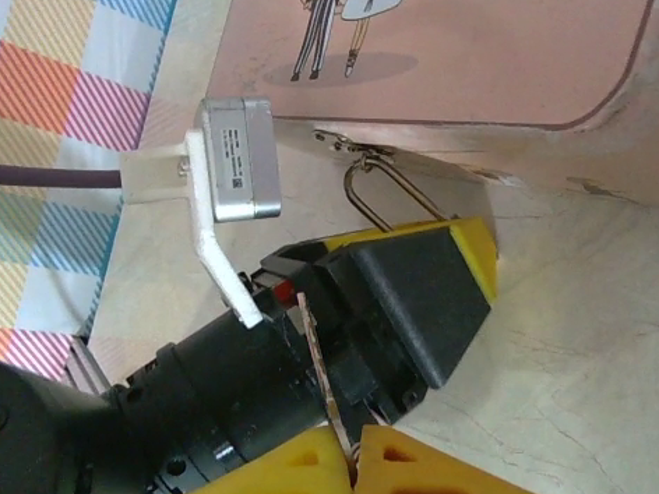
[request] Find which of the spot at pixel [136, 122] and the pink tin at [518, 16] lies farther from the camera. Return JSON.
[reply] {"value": "spot at pixel [136, 122]"}
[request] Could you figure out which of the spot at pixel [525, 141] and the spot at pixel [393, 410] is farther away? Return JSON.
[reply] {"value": "spot at pixel [393, 410]"}
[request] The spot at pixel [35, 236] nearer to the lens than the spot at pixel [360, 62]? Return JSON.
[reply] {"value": false}
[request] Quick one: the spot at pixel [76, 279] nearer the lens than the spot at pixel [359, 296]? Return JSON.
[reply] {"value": false}
